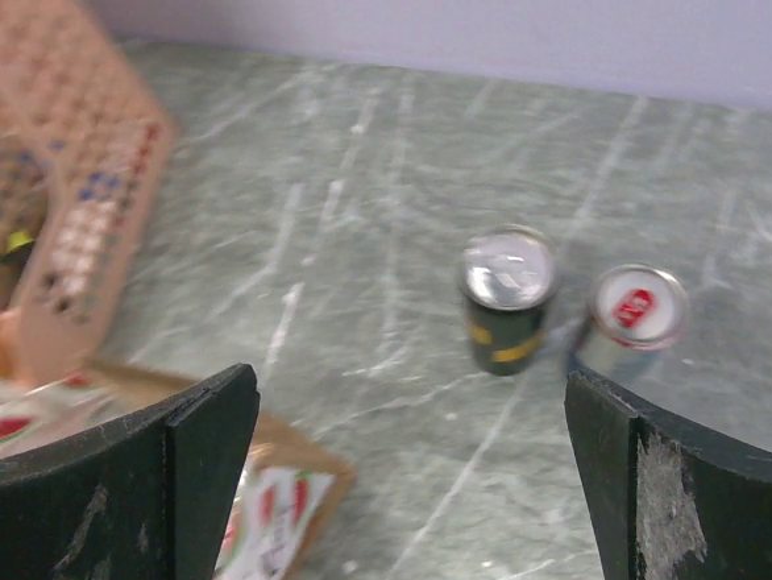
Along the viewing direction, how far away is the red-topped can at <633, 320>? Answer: It's about 11.3in away.
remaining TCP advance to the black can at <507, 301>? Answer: Around 4.1in to go.
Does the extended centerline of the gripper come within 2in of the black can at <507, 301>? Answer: Nope
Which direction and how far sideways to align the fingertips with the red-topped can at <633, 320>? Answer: 4.5in to the right to line up with the red-topped can at <633, 320>.
